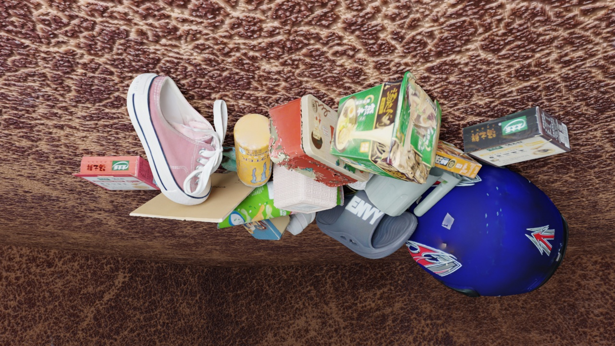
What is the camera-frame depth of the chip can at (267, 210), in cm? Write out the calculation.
Edges: (217, 223), (343, 198)
Actual span across the line of sight ≈ 23.5 cm
Span in pixels = √((343 - 217)² + (223 - 198)²) = 128 px
Focal length ≈ 440 px
Depth = focal length × actual span / span in pixels = 440 × 23.5 / 128 = 80.8 cm
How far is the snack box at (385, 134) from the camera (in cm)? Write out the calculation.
Edges: (406, 72), (406, 181)
Actual span across the line of sight ≈ 14.0 cm
Span in pixels = 181 - 72 = 109 px
Depth = focal length × actual span / span in pixels = 440 × 14.0 / 109 = 56.5 cm
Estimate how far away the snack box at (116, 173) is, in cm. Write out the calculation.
Edges: (72, 174), (152, 174)
Actual span across the line of sight ≈ 15.2 cm
Span in pixels = 152 - 72 = 80 px
Depth = focal length × actual span / span in pixels = 440 × 15.2 / 80 = 83.6 cm
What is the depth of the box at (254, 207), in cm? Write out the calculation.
Edges: (220, 228), (270, 181)
Actual span across the line of sight ≈ 14.1 cm
Span in pixels = √((270 - 220)² + (228 - 181)²) = 69 px
Depth = focal length × actual span / span in pixels = 440 × 14.1 / 69 = 89.9 cm
